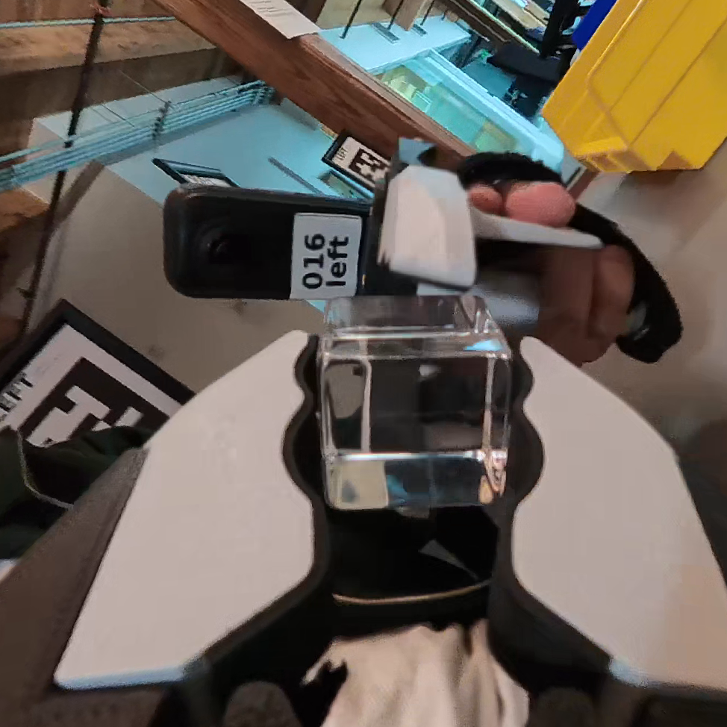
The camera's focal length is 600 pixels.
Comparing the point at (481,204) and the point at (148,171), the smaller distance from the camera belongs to the point at (481,204).
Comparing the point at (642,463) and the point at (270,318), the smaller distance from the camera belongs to the point at (642,463).
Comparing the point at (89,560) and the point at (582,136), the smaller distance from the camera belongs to the point at (89,560).
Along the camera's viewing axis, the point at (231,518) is 0.083 m out.
